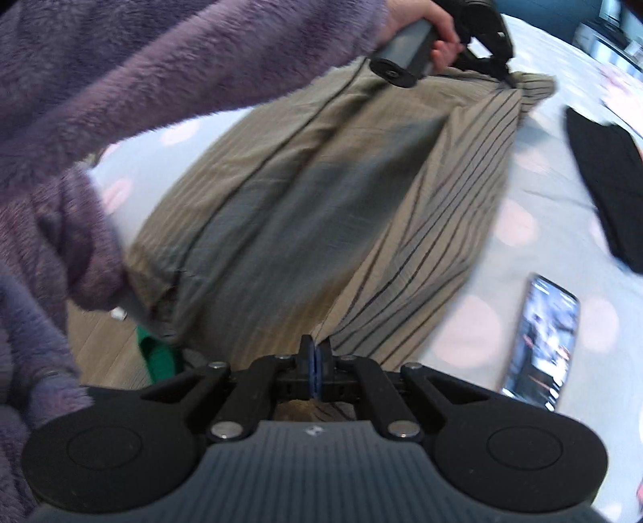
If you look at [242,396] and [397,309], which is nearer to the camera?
[242,396]

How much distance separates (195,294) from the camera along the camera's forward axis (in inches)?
10.52

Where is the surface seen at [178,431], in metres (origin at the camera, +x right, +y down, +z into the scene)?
(-0.028, 0.032, 0.050)

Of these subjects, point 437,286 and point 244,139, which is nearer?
point 437,286

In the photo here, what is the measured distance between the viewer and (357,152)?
317 mm

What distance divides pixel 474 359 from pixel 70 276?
46.8 centimetres

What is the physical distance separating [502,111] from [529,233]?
6.02 inches

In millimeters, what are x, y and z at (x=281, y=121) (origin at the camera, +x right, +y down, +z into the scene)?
(-45, -190, 352)

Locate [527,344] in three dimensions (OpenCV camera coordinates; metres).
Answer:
(0.179, 0.062, 0.206)

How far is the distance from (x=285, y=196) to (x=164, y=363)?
2.049ft

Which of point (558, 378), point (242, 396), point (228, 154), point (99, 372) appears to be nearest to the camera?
point (242, 396)

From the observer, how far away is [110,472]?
0.04 metres

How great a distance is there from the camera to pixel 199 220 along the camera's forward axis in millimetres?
295

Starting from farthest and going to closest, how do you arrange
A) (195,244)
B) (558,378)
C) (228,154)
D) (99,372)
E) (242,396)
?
(99,372)
(228,154)
(195,244)
(558,378)
(242,396)

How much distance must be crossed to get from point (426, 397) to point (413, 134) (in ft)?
1.10

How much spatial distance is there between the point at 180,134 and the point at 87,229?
19.5 cm

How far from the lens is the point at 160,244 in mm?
288

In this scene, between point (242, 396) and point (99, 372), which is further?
point (99, 372)

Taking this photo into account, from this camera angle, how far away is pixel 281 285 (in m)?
0.26

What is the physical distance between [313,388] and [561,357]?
0.793 feet

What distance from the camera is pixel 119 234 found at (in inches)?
13.17

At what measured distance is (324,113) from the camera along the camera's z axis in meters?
0.35

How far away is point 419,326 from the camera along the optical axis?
8.84 inches
